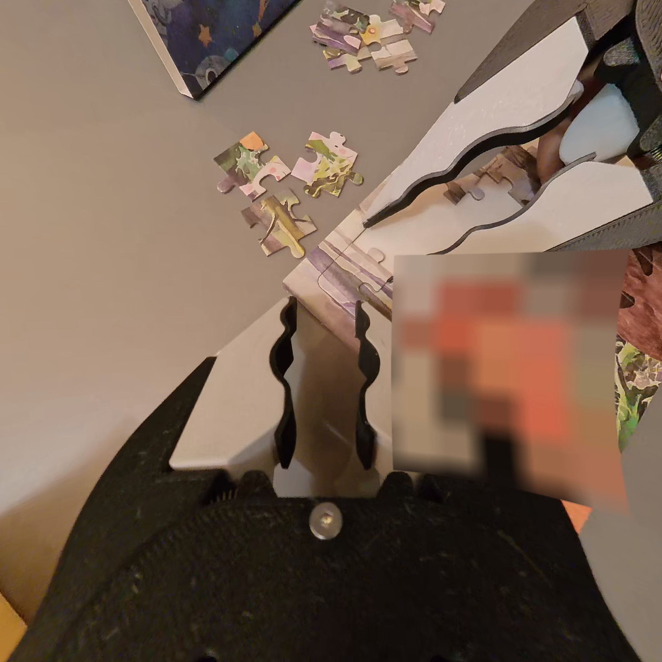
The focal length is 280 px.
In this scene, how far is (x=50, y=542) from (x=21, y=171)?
0.188 meters

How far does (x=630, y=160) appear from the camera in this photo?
107 mm

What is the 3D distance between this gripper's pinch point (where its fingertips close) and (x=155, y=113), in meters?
0.155

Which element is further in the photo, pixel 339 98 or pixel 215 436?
pixel 339 98

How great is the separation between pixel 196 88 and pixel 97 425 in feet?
0.638

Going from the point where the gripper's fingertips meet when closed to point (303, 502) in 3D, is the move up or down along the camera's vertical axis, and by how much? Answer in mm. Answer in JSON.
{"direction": "down", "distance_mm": 47}

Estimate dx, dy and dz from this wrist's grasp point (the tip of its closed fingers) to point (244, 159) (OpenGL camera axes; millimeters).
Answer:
(-52, 89, -14)

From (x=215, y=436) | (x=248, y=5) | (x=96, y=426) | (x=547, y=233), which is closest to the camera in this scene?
(x=215, y=436)

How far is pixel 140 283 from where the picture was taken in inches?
5.86

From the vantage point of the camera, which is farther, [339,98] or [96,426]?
[339,98]

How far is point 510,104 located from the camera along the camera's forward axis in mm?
108

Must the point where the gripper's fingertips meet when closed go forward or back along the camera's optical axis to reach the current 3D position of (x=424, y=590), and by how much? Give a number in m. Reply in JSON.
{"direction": "back", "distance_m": 0.110}

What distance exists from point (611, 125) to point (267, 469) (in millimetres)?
179

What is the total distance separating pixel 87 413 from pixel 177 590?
0.135 m

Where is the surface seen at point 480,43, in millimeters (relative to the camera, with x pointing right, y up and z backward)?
(109, 211, -204)

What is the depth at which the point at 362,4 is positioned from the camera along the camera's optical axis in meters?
0.196

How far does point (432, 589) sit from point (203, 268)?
0.524ft

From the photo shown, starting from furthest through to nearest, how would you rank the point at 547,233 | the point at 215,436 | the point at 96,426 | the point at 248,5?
1. the point at 248,5
2. the point at 96,426
3. the point at 547,233
4. the point at 215,436

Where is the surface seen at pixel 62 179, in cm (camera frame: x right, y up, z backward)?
(-14.7, 8.3, -15.2)

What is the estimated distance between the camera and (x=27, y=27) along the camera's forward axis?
0.163 metres

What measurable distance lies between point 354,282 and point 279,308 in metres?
0.059

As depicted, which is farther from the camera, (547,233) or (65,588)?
(547,233)

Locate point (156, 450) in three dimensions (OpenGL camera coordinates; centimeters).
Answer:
(-4.1, -2.8, -6.5)

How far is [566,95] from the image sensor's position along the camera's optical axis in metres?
0.100

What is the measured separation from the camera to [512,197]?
7.33 inches

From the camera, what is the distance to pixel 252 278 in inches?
6.19

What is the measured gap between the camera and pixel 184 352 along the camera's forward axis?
14.6 cm
